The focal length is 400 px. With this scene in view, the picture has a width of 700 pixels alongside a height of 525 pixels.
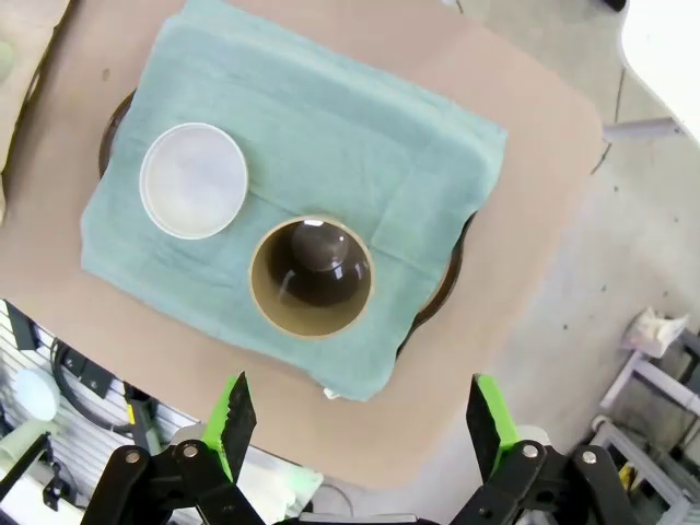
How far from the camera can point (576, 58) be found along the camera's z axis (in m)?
1.177

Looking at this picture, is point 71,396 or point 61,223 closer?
point 61,223

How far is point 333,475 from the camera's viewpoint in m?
0.503

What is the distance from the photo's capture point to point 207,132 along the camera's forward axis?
0.352 m

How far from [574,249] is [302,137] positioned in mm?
1305

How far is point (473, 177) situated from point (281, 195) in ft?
0.652

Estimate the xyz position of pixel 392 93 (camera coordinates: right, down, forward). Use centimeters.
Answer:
(3.8, -18.4, 37.9)

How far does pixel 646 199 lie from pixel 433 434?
4.809 feet

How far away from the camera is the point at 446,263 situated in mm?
416

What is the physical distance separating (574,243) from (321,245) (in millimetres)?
1282

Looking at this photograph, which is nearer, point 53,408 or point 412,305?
point 412,305

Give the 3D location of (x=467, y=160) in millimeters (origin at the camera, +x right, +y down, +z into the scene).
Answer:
(117, -117, 391)

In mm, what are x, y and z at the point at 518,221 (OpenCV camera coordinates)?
(189, -59, 431)

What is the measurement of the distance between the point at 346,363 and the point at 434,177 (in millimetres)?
225

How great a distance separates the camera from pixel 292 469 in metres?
0.654

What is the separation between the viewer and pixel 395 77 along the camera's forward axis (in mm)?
388

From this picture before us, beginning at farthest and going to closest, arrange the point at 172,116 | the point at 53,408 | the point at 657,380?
the point at 657,380 > the point at 53,408 > the point at 172,116

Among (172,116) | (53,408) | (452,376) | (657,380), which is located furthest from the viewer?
(657,380)

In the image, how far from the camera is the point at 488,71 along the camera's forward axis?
39.0cm

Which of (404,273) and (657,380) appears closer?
(404,273)

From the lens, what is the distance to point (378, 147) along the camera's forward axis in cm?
39.7

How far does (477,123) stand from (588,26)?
133.7 centimetres

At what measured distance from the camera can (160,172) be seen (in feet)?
1.171
